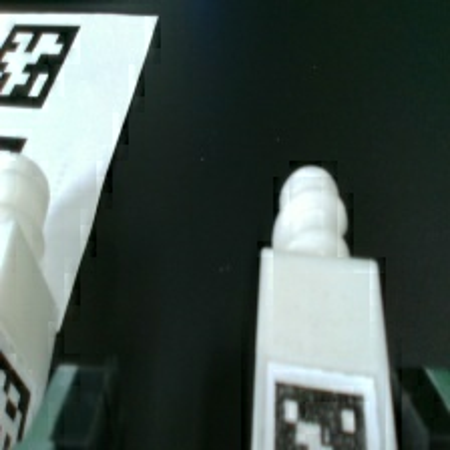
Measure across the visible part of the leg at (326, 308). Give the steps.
Physical span ~ 3.2 cm
Edge pixels: (260, 308), (382, 308)
Span in pixels = 382 - 260 = 122 px
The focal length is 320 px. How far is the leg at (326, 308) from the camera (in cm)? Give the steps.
Depth = focal length * physical span / span in pixels = 320 * 3.2 / 122 = 8.4 cm
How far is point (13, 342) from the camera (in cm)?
9.8
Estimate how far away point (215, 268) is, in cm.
12.8
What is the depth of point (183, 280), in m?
0.13
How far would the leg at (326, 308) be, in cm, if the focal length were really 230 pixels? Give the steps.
Depth = focal length * physical span / span in pixels = 230 * 3.2 / 122 = 6.0 cm
